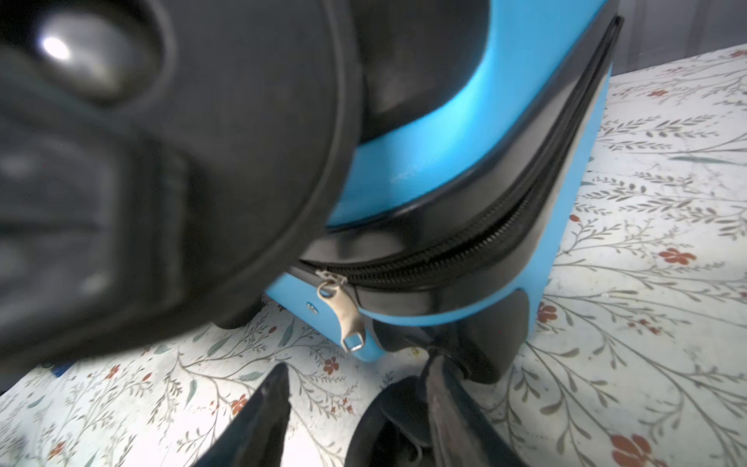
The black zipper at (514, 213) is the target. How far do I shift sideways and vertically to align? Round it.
Right 5 cm, up 5 cm.
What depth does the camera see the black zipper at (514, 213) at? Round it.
9 cm.
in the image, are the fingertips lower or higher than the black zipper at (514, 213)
Lower.
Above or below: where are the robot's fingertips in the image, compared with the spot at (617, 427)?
Above.
